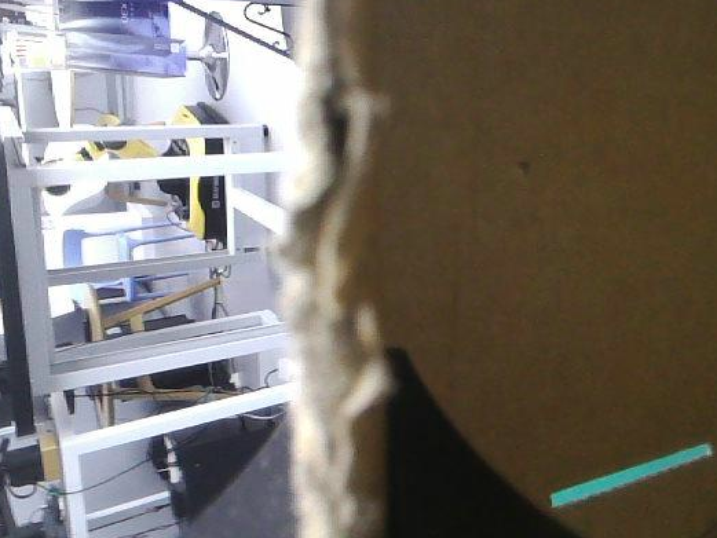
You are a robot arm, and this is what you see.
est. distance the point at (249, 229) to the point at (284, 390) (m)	1.06
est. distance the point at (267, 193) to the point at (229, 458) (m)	1.06
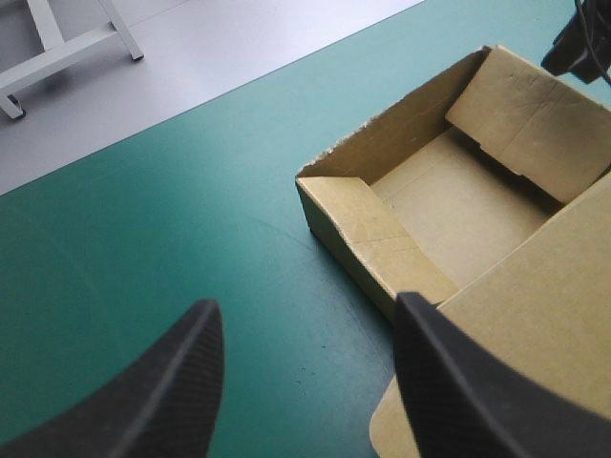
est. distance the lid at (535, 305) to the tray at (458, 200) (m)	0.19
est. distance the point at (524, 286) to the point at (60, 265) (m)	0.54
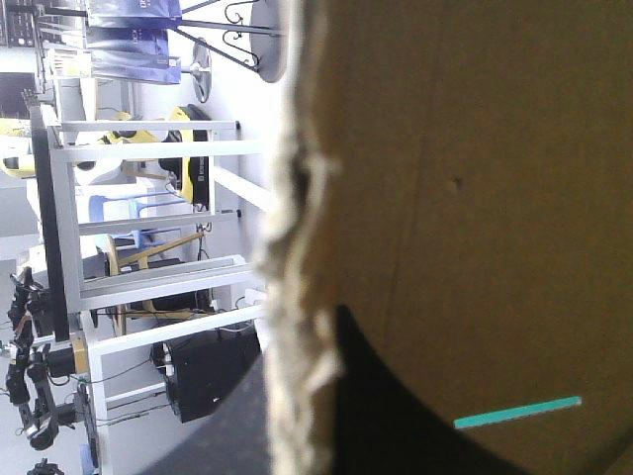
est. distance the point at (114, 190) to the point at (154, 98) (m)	1.01
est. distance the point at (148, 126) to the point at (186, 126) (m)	0.22
